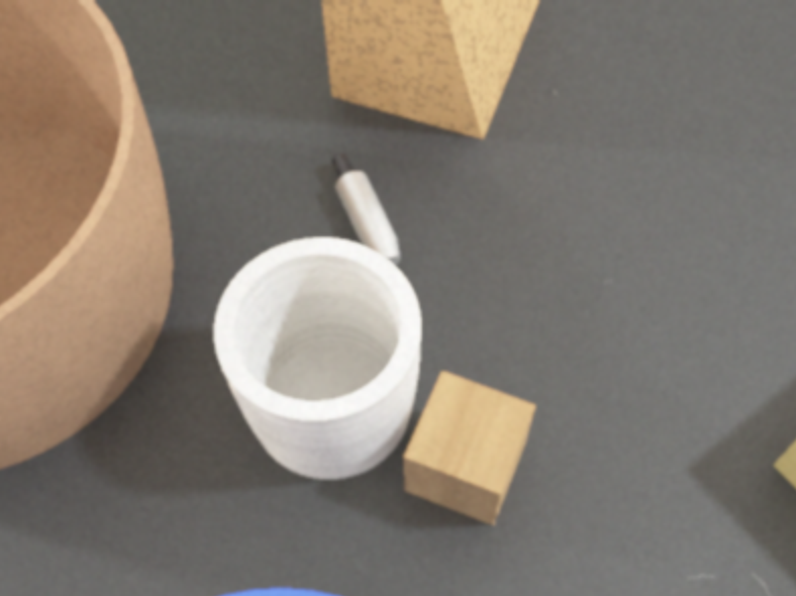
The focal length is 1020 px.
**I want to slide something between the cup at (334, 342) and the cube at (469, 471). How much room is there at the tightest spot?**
0.5 centimeters.

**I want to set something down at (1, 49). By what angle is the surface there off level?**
86°.

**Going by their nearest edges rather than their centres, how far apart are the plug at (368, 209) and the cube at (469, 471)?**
5.0 centimeters.

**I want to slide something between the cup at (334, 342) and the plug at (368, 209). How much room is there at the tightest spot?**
2.3 centimeters.

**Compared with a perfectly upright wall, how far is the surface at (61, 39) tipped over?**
2°.

